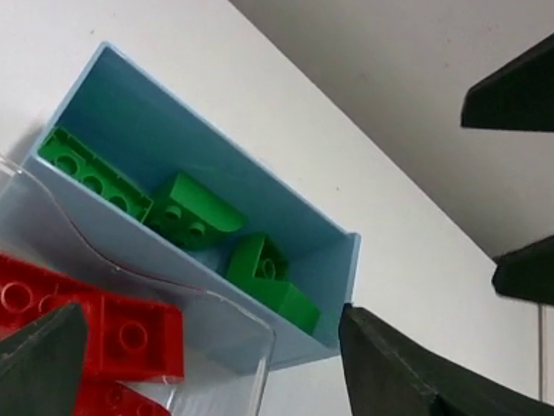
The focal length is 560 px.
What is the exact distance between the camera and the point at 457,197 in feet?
1.98

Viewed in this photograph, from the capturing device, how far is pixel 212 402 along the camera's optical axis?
0.29 meters

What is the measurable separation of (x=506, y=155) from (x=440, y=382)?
0.51 metres

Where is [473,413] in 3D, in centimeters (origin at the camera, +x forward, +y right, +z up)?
(7.5, 2.6, -2.8)

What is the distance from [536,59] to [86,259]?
192 mm

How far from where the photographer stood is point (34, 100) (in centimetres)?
29.6

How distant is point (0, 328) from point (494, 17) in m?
0.43

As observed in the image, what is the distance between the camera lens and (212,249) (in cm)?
32.7

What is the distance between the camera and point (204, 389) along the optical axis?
0.29 m

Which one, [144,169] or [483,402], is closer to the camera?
[483,402]

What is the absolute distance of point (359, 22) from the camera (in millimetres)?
497

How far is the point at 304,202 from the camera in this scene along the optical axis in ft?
0.98

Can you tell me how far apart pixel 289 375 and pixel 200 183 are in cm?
13.1

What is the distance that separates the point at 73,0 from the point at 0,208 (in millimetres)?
168

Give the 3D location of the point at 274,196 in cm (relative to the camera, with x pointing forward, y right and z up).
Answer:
(30.1, -0.2, 0.6)

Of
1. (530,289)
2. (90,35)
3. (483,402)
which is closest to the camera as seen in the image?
(483,402)

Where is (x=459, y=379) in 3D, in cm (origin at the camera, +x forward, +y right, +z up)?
(9.2, 3.0, -2.8)

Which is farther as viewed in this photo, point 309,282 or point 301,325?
point 309,282

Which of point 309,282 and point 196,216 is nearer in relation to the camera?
point 196,216

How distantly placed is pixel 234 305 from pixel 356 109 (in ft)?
1.14

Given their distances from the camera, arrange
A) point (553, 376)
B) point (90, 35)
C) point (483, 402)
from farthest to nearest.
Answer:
1. point (553, 376)
2. point (90, 35)
3. point (483, 402)

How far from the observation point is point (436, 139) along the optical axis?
0.56m

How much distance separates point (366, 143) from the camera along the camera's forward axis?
50.3 cm
